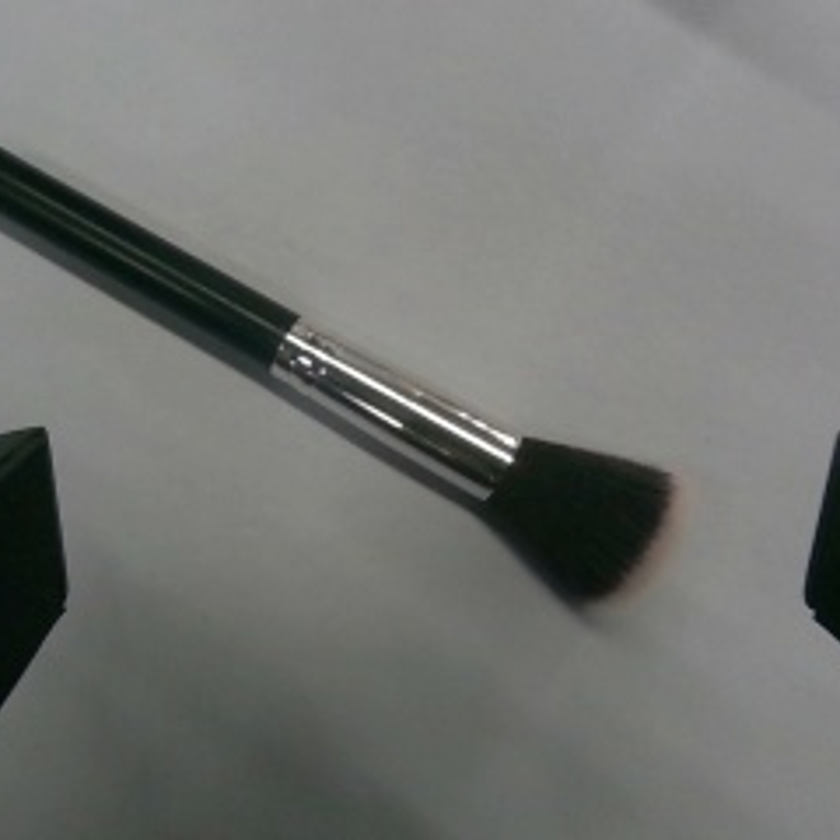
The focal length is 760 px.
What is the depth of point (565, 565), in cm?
13.4
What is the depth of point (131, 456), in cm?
14.7
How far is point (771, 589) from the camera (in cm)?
14.4
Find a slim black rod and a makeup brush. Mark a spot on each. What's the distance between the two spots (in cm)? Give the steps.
Slim black rod: at (1, 183), depth ≈ 14.3 cm
Makeup brush: at (575, 502), depth ≈ 13.2 cm
Difference across the image ≈ 12.1 cm
Depth difference = 14.3 − 13.2 = 1.1 cm
Straight-line distance = √(difference across the image² + depth difference²) = √(12.1² + 1.1²) = 12.1 cm
